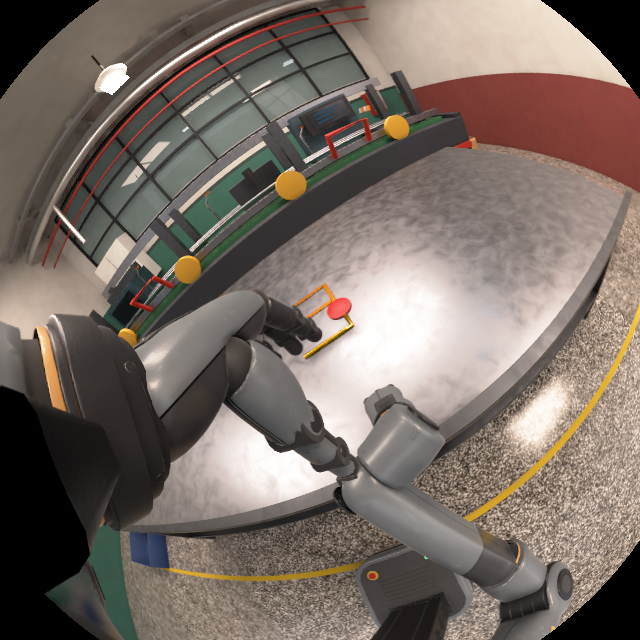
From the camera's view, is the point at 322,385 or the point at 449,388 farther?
the point at 322,385

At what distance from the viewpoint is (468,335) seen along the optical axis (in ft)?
1.542

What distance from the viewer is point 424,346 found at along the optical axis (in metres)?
0.521

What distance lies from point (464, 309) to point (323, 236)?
83.7 cm

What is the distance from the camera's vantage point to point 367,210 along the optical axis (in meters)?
1.102

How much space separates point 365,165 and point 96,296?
6089mm

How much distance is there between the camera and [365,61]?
2689 millimetres

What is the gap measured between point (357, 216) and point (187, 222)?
2253 mm

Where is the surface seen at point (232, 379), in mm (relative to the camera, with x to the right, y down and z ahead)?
(-32, 21, 79)

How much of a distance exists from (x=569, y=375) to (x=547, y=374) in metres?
0.150

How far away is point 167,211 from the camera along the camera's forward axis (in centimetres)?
216.0

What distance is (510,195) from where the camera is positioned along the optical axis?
63.1 centimetres

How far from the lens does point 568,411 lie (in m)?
0.626

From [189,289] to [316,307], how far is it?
5.405 feet

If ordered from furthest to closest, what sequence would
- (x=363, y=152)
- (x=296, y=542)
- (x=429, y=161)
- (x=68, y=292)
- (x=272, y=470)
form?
(x=68, y=292) → (x=363, y=152) → (x=429, y=161) → (x=296, y=542) → (x=272, y=470)

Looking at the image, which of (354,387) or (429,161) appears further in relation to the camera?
(429,161)

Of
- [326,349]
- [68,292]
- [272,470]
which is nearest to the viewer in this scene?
[272,470]

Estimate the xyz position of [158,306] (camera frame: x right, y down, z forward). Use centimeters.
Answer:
(-179.3, -15.0, 217.1)

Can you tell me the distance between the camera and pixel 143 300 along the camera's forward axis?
2360 mm

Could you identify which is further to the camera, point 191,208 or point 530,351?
point 191,208

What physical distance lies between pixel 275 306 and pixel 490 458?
1.253m

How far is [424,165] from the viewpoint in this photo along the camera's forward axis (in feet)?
3.779

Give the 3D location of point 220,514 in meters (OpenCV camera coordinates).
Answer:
(-0.295, 0.576, 0.480)
